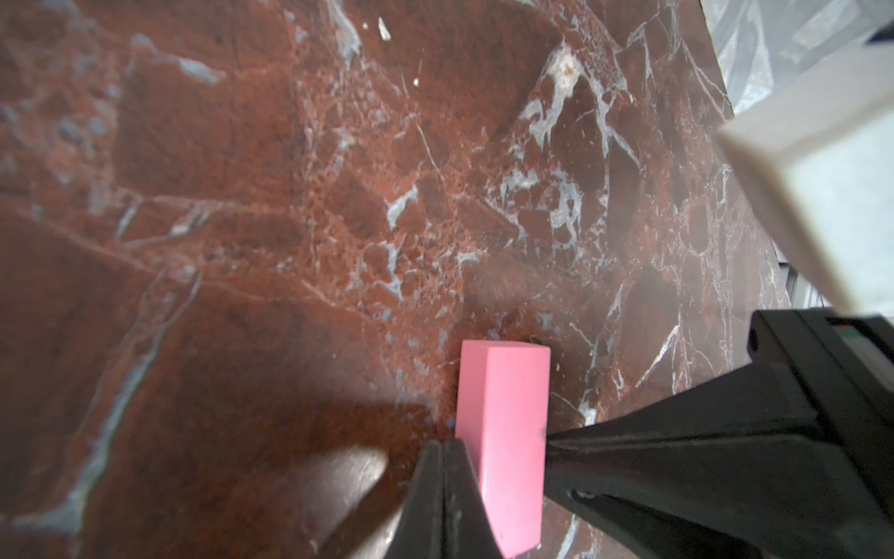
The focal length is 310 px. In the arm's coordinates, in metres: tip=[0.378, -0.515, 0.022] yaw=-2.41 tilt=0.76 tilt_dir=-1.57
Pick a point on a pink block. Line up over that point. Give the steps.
Pink block: pixel (502, 436)
Spot straight below the gripper: (434, 448)
Error right in the picture ≈ 0.015 m
Error up in the picture ≈ 0.006 m
Picture right, in the arm's axes = (cos(yaw), sin(yaw)) = (cos(-2.41), sin(-2.41)) = (-0.744, -0.668)
Picture up, in the arm's axes = (-sin(yaw), cos(yaw)) = (0.668, -0.744)
Move = error right · picture right + error up · picture up = 0.015 · (-0.744, -0.668) + 0.006 · (0.668, -0.744) = (-0.007, -0.014) m
New position = tip + move = (0.378, -0.515) + (-0.007, -0.014) = (0.371, -0.529) m
Distance to move = √((-0.007)² + (-0.014)²) = 0.016 m
Already lined up (within 0.02 m)? 0.016 < 0.02, so yes
